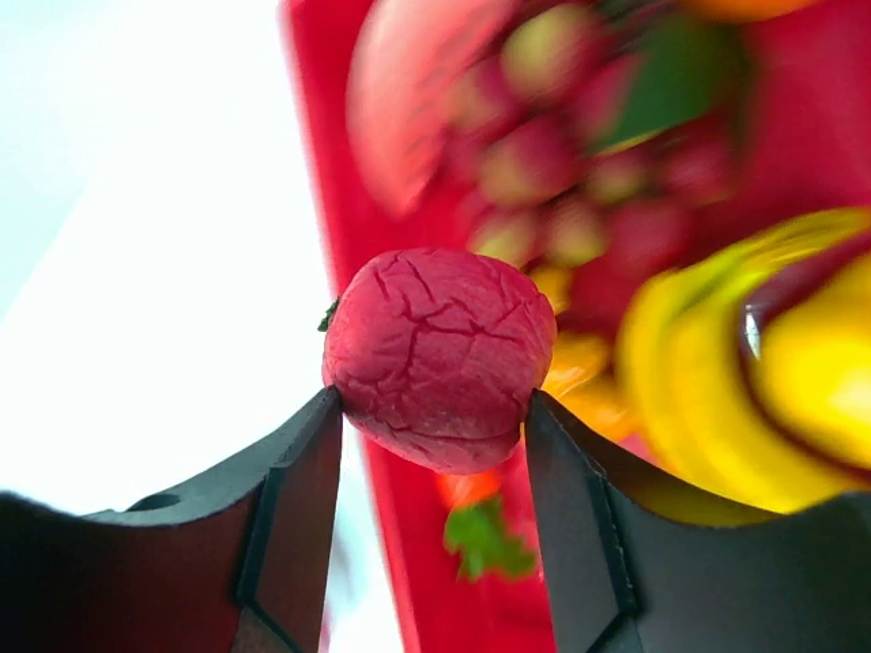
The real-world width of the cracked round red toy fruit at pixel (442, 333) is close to six centimetres.
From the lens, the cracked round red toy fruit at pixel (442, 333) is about thirteen centimetres away.
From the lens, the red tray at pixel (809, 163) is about twenty-four centimetres away.
